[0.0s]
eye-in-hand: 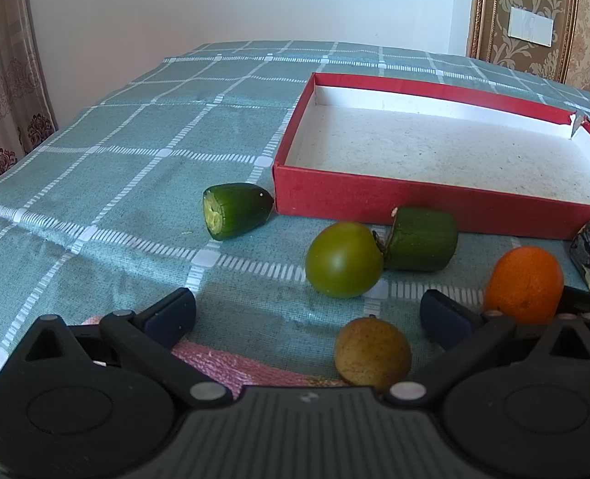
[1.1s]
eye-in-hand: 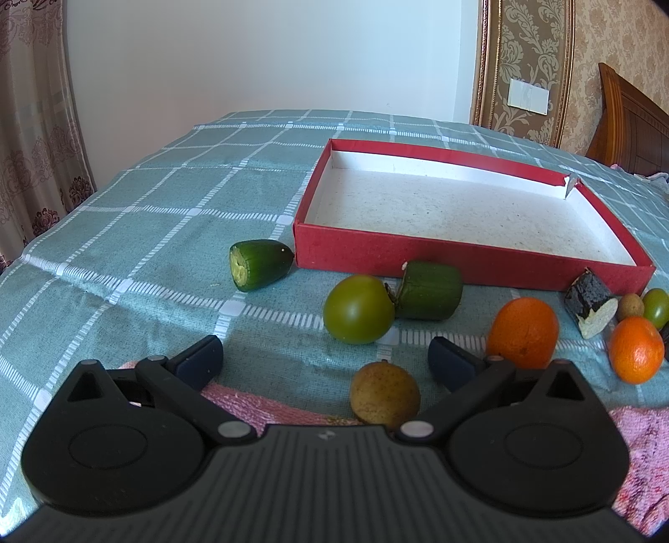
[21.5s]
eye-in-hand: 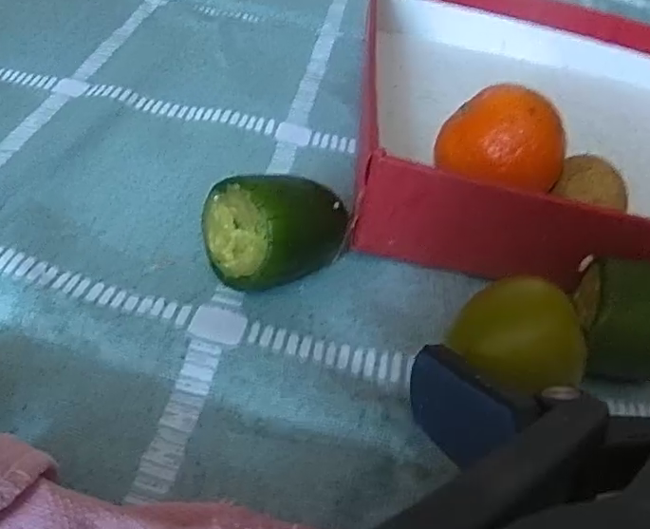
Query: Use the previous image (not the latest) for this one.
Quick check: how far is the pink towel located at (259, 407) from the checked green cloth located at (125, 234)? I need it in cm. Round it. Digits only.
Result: 22
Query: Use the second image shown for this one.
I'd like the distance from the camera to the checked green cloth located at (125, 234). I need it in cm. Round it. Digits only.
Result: 24
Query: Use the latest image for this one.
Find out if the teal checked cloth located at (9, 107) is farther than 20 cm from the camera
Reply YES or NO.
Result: YES
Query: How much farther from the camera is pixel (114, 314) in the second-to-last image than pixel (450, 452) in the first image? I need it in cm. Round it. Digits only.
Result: 12
